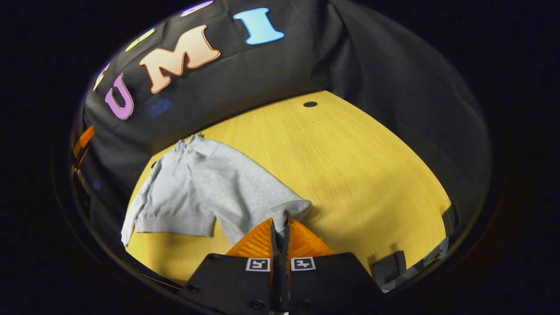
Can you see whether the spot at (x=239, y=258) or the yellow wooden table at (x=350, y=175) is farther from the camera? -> the yellow wooden table at (x=350, y=175)
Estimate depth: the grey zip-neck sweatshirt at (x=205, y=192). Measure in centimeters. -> about 27.3 cm
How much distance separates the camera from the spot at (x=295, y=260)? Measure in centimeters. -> about 6.4 cm
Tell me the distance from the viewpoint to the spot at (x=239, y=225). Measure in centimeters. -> about 20.1 cm
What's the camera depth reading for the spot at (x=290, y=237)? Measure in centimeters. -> about 10.1 cm
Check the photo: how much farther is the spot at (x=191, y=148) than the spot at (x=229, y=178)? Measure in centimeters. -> about 18.2 cm
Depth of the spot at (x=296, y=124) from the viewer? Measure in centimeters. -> about 41.5 cm
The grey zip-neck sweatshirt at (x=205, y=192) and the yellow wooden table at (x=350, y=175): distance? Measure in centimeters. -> about 30.3 cm
